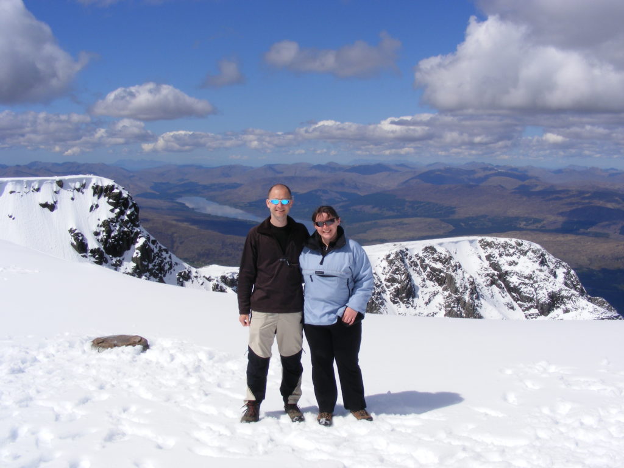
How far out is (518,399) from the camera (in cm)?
775

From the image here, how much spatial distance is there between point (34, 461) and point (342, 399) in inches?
182

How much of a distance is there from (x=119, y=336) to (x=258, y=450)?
551 centimetres

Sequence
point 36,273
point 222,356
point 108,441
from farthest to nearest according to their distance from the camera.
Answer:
point 36,273
point 222,356
point 108,441

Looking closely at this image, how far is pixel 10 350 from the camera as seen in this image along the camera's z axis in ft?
28.9

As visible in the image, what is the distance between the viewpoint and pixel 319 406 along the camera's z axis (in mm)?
6895

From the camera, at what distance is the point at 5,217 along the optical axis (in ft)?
261

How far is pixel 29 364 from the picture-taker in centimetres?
830

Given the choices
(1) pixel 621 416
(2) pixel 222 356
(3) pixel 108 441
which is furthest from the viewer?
(2) pixel 222 356

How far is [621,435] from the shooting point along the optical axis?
632 centimetres

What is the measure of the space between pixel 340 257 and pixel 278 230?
1015 mm

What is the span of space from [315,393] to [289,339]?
44.1 inches

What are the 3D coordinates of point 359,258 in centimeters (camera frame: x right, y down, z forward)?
(70, 37, 660)

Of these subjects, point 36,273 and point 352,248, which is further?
point 36,273

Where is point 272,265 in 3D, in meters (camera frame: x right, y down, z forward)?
(-0.58, 0.47, 6.58)

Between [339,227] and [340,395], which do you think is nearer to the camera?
[339,227]

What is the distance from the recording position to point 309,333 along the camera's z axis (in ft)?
22.0

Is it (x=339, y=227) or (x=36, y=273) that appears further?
(x=36, y=273)

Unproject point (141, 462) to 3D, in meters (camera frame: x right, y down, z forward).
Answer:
(-2.06, 2.76, 5.38)

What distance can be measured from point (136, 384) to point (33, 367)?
2.06 m

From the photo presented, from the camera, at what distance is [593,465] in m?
5.52

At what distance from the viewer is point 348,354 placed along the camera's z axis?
6.76m

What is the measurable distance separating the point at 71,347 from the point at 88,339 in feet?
2.01
